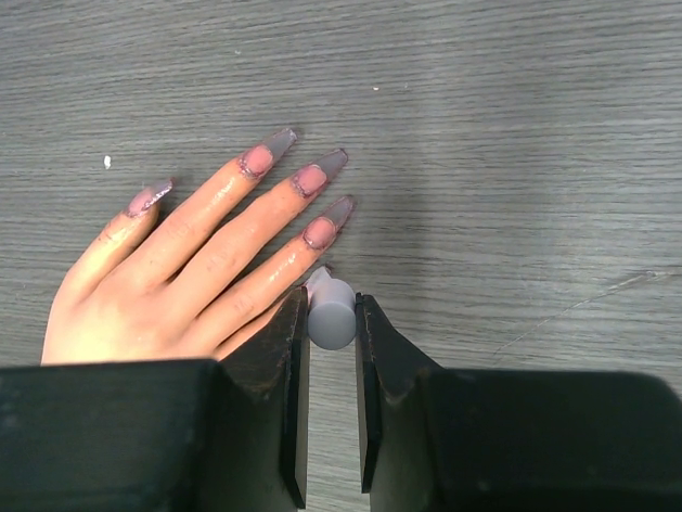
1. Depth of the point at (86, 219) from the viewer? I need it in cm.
20.6 cm
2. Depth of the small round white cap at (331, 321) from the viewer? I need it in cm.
12.7 cm
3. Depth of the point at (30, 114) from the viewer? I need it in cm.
20.1 cm
